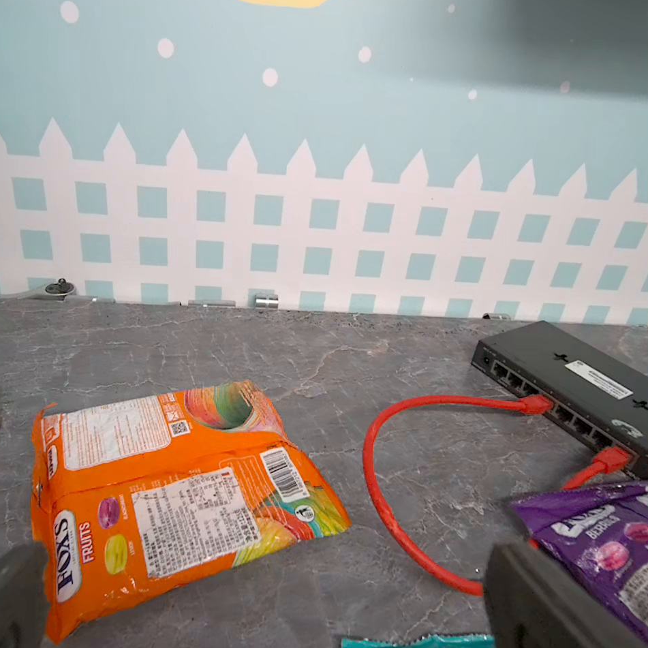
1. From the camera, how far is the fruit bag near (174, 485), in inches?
Looks like 10.4 in.
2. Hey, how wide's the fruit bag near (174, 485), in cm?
Just about 15.4 cm.
